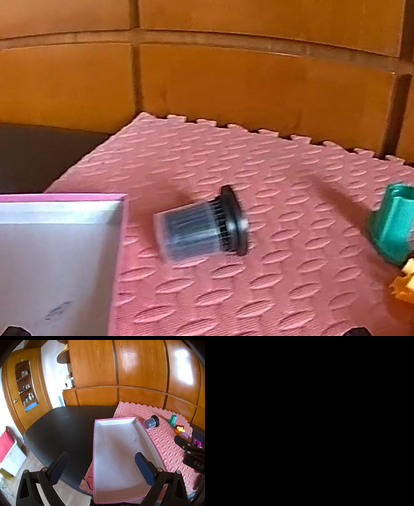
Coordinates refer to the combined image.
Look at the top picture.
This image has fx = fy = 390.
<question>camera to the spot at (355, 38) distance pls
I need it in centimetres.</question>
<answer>45.3 cm.</answer>
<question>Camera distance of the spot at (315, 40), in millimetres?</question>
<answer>472 mm.</answer>
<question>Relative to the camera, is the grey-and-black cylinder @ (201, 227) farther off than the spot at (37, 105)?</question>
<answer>No.</answer>
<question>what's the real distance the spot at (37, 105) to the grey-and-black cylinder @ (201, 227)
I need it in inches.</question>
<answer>20.2 in.</answer>
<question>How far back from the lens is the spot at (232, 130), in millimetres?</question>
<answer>537 mm.</answer>
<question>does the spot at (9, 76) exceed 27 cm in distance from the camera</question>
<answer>Yes.</answer>
